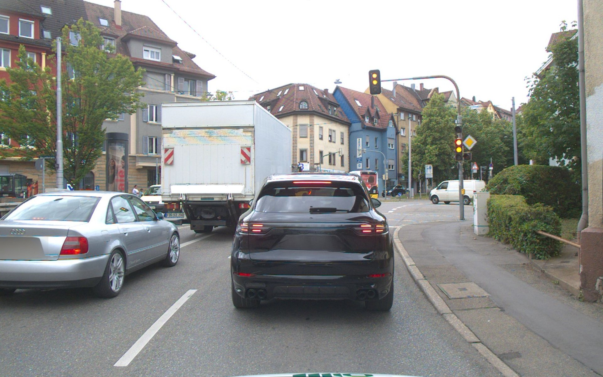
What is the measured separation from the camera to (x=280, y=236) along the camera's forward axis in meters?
5.51

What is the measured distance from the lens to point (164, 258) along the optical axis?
8907 mm

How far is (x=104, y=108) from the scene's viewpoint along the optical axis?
95.4 ft

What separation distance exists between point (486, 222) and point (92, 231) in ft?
32.1

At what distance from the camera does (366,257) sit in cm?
551

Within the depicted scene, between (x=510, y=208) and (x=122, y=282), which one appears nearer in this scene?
(x=122, y=282)

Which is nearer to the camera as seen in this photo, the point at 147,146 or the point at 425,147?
the point at 147,146

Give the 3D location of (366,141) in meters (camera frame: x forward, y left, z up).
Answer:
(78.66, -9.27, 6.44)

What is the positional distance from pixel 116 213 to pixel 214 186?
6.03m

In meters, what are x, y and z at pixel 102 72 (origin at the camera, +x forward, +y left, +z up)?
(27.94, 11.25, 5.93)

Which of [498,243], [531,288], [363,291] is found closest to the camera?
[363,291]

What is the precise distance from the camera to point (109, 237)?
21.7 feet

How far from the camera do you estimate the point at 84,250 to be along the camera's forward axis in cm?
614

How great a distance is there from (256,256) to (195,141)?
8.23 meters

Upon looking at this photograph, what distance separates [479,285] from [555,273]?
3.90ft

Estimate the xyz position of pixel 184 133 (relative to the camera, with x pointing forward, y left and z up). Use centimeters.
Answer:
(1337, 321, 130)

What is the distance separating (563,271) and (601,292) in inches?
46.7

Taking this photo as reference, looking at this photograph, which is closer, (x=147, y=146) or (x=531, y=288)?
(x=531, y=288)

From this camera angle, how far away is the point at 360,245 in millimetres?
5478

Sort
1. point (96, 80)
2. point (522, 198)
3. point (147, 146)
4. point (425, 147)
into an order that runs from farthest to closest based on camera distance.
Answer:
point (425, 147) → point (147, 146) → point (96, 80) → point (522, 198)

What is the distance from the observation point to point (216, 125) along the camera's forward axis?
13298 mm

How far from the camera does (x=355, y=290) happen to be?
540 centimetres

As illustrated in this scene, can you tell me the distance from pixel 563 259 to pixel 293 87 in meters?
67.2
